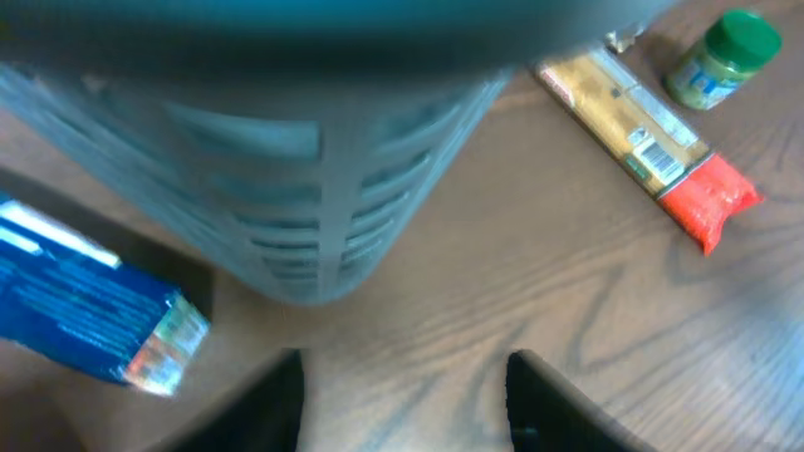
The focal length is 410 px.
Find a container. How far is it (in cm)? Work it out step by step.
Pixel: (738, 45)
Opposite edges: (699, 38), (743, 82)
Span in pixels = √((743 - 699)² + (82 - 38)²) = 62 px
Physical span ≈ 6.4 cm
Depth = focal length · physical span / span in pixels = 410 · 6.4 / 62 = 42.3 cm
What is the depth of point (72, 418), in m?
0.24
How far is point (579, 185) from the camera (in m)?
0.39
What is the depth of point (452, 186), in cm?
36.1
